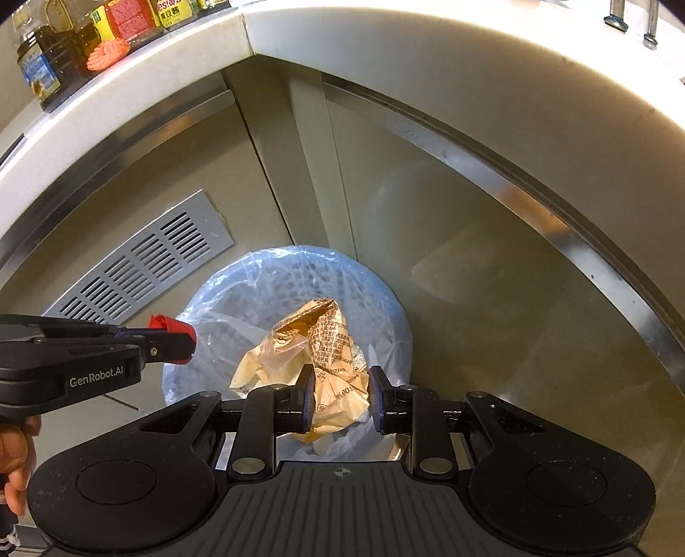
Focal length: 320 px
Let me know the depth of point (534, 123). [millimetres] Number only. 60
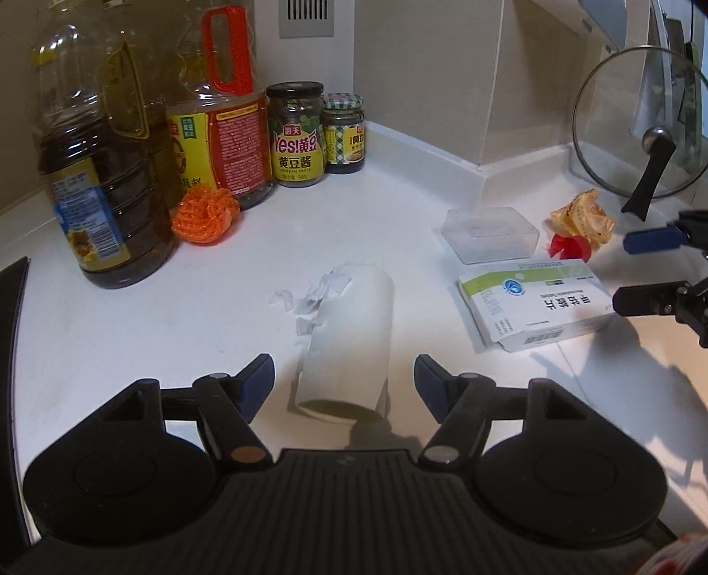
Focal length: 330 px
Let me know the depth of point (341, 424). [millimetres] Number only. 180
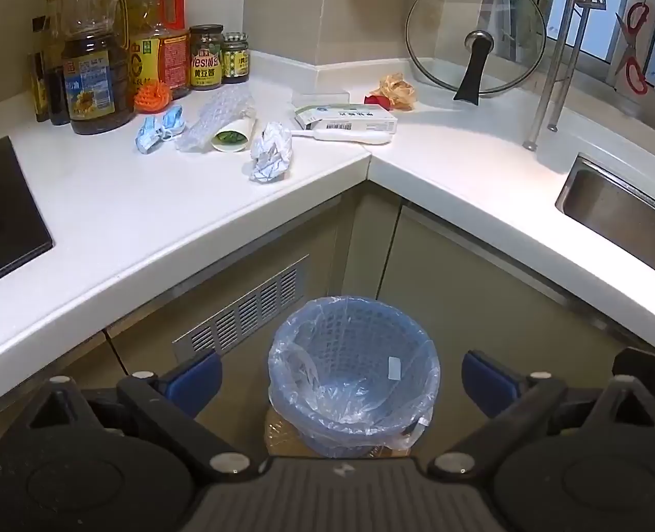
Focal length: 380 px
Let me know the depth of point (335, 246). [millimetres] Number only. 594
